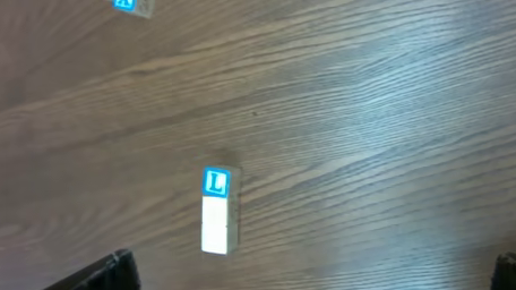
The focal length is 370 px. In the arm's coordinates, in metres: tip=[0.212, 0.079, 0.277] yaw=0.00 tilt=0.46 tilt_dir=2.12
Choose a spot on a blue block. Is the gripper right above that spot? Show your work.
Blue block: pixel (216, 177)
Where the gripper would land: (384, 160)
Error right in the picture ≈ -0.174 m
Error up in the picture ≈ -0.022 m
Picture right, in the arm's axes = (cos(yaw), sin(yaw)) = (cos(0.00), sin(0.00)) = (1.000, 0.000)
Picture up, in the arm's axes = (-sin(yaw), cos(yaw)) = (0.000, 1.000)
Move = error right * picture right + error up * picture up = -0.174 * (1.000, 0.000) + (-0.022) * (0.000, 1.000) = (-0.174, -0.022) m
Target = tip + move = (0.212, 0.079) + (-0.174, -0.022) = (0.038, 0.057) m
Distance to move = sqrt((-0.174)^2 + (-0.022)^2) = 0.175 m
Lined up (within 0.02 m)? 0.175 >= 0.02, so no
